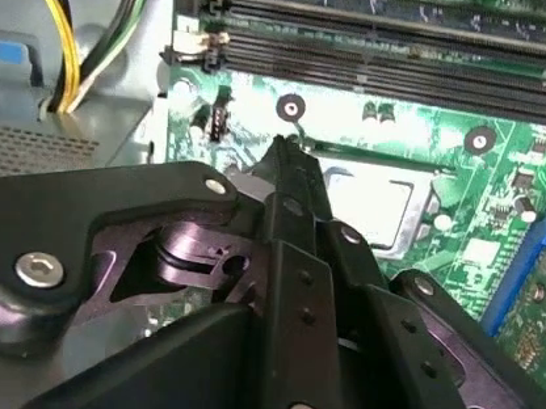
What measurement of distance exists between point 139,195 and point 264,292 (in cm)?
3.0

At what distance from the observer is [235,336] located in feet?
0.275

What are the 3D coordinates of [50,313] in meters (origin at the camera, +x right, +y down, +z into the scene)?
(-0.029, 0.014, 0.067)

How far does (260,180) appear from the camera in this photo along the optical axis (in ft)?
0.464

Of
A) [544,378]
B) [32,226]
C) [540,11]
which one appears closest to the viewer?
[32,226]

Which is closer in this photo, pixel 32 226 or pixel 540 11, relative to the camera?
pixel 32 226

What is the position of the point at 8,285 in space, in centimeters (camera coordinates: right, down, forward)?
(-3.4, 1.1, 6.6)

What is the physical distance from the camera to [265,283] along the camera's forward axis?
9.1 cm

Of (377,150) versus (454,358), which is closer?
(454,358)

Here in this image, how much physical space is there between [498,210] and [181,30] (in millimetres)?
148

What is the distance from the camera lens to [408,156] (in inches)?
8.44

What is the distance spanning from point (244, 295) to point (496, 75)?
0.139m

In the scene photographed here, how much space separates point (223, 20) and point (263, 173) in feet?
0.229

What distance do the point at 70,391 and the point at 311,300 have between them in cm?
4.3

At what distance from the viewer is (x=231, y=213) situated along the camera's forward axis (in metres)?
0.116

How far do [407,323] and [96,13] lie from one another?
0.172 meters

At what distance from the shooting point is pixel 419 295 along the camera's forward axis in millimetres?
120

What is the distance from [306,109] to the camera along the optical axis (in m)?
0.207

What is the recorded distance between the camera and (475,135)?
0.206 metres

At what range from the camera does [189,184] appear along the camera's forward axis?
0.363 feet

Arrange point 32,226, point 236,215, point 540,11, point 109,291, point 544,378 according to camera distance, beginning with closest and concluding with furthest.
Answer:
point 32,226 → point 109,291 → point 236,215 → point 540,11 → point 544,378

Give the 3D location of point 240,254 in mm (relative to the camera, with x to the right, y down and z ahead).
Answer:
(-7, 11, 118)
